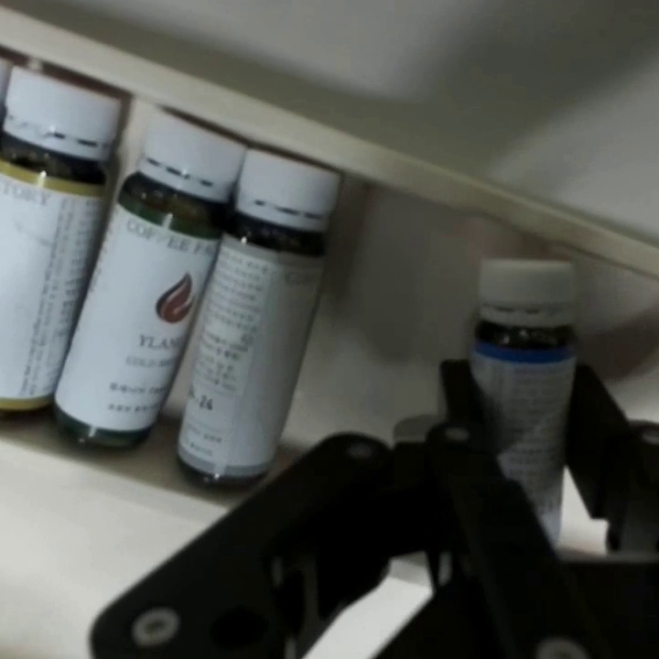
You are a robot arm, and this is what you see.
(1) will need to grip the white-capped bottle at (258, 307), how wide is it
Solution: Roughly 2.5 cm.
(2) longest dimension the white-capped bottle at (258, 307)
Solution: Estimated 7.7 cm.
